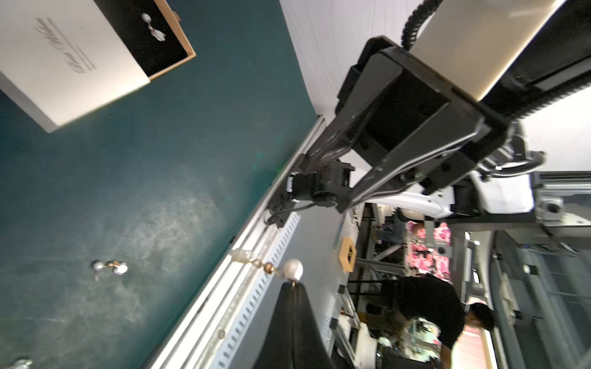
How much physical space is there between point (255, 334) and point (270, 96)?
1.476 ft

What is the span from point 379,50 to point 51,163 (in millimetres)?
285

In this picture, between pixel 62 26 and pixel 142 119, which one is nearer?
pixel 62 26

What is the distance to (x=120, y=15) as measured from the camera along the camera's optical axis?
0.709ft

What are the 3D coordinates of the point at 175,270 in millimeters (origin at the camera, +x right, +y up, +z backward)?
(-153, -113, -272)

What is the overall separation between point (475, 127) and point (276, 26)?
50.6 centimetres

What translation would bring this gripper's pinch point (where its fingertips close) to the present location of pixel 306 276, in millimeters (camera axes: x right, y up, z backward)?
(38, -197, -463)

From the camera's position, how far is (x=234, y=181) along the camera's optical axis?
0.36 metres

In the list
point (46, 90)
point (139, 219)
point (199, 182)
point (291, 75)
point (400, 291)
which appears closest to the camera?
point (46, 90)

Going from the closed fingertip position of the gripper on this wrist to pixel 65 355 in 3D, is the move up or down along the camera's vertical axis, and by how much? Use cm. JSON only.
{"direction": "down", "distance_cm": 10.1}

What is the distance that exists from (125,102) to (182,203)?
0.13 metres

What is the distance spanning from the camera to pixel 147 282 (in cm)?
24.5

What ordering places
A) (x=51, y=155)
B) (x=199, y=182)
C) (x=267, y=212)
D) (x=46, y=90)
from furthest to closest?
(x=267, y=212), (x=199, y=182), (x=51, y=155), (x=46, y=90)

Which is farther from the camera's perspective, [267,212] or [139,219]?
[267,212]

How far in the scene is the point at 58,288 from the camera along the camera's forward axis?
0.19m

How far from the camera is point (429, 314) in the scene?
6.601 feet

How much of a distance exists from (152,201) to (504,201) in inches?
20.49

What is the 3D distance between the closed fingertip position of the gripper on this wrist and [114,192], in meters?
0.23

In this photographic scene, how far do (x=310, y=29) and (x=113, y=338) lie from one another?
0.68 metres

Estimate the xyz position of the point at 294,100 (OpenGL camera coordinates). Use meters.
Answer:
(0.006, 0.190, -0.542)

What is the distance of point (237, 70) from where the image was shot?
38.0cm

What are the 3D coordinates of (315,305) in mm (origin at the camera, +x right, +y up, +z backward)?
(68, -344, -597)

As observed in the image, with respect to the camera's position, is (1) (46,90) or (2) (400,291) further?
(2) (400,291)

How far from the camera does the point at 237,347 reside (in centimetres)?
35.2

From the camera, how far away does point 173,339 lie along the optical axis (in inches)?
10.50

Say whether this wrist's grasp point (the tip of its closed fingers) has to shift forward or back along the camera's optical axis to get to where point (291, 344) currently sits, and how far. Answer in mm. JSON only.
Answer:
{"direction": "back", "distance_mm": 32}

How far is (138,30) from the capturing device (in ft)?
0.76
